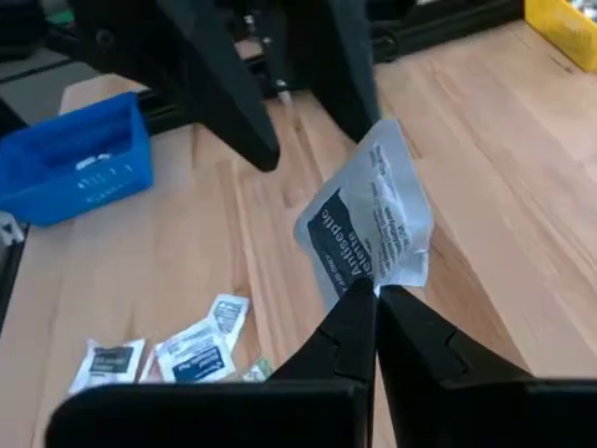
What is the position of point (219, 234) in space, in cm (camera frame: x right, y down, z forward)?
(-7.3, 1.0, 39.1)

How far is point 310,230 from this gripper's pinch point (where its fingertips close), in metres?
0.036

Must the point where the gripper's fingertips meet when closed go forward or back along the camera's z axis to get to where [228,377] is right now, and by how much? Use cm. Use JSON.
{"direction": "forward", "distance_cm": 19.5}

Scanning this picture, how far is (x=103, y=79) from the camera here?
2.060 feet

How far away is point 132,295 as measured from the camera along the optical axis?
37.4cm

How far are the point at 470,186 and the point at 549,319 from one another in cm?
13.4

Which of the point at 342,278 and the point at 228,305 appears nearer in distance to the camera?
the point at 342,278

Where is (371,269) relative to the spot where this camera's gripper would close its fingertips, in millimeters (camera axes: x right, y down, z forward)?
(-1, -6, 6)

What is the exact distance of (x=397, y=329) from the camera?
0.075 metres

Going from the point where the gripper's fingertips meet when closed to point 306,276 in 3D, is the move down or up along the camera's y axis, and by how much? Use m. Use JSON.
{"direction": "down", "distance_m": 0.026}

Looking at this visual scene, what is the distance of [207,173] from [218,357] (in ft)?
0.688

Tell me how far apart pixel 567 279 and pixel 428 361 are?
283mm

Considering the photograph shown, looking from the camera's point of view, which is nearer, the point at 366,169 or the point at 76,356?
the point at 366,169

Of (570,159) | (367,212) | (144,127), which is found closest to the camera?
(367,212)

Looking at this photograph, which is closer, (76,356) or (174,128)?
(76,356)

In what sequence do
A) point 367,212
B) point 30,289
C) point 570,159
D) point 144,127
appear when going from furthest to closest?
point 144,127 → point 30,289 → point 570,159 → point 367,212

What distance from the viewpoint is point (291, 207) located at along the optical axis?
15.31 inches

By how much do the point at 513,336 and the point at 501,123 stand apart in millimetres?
223

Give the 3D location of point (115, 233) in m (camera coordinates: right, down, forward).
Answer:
(-0.184, 0.009, 0.427)

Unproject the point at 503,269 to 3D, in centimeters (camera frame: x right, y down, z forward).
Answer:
(15.9, 3.5, 29.7)

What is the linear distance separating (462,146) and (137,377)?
349 mm

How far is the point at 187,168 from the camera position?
0.462 meters

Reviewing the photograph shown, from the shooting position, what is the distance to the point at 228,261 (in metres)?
0.369

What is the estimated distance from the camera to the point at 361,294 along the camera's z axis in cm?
9.2

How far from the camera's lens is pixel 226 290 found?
0.351 meters

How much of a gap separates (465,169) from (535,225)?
3.27 inches

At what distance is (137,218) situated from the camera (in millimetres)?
433
